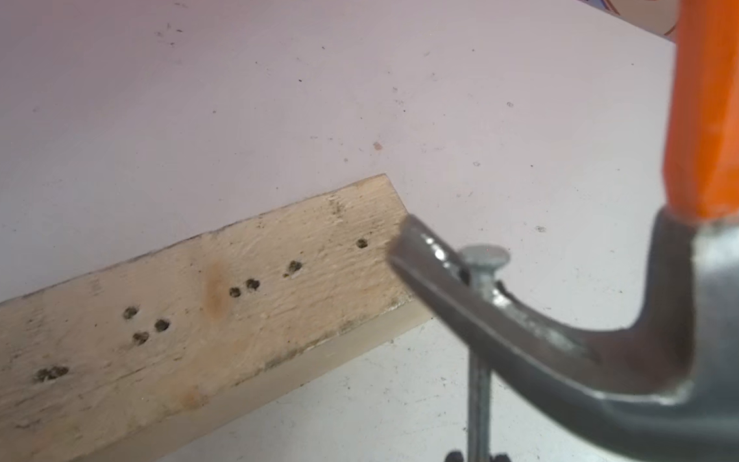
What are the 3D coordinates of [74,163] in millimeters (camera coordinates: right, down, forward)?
(-180, -40, 329)

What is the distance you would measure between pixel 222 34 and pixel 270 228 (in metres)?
0.23

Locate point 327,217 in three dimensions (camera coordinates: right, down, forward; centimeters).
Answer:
(-2.0, -0.7, 25.6)

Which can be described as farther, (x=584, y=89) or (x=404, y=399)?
(x=584, y=89)

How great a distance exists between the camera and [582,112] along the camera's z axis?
14.31 inches

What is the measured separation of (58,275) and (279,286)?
13.4 cm

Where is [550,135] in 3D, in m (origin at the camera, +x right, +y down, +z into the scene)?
(0.155, -0.077, 0.348)

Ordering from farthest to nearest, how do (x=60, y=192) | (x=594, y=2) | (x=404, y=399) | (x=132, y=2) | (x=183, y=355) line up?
1. (x=594, y=2)
2. (x=132, y=2)
3. (x=60, y=192)
4. (x=404, y=399)
5. (x=183, y=355)

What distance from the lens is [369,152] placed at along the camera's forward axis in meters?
0.34

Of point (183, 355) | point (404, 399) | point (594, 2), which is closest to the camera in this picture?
point (183, 355)

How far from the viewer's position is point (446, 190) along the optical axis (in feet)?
1.04

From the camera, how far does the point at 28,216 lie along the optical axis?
0.31 meters

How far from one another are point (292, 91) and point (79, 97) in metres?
0.14

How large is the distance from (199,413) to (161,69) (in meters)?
0.27

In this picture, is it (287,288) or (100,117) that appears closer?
(287,288)

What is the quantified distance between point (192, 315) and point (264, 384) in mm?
45

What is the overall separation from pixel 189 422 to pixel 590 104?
14.62 inches

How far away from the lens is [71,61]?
382 mm

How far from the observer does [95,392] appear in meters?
0.21

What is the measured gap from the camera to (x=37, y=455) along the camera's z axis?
19.9 cm

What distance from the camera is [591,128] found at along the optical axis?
352 millimetres

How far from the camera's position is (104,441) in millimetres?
200

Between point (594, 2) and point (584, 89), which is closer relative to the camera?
point (584, 89)
